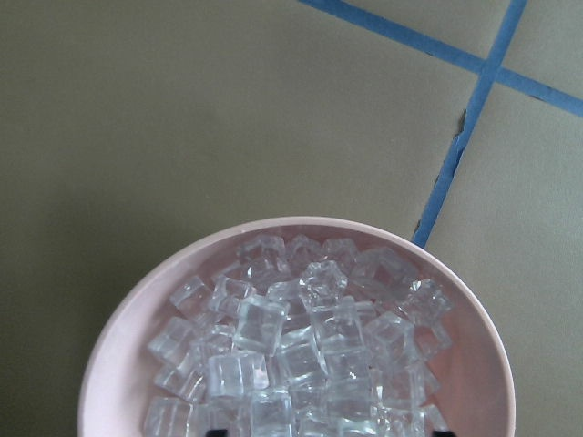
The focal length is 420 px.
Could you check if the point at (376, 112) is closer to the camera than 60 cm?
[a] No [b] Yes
b
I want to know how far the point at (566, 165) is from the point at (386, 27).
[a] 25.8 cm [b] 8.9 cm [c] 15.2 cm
c
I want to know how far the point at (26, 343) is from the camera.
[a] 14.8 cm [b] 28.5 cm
b
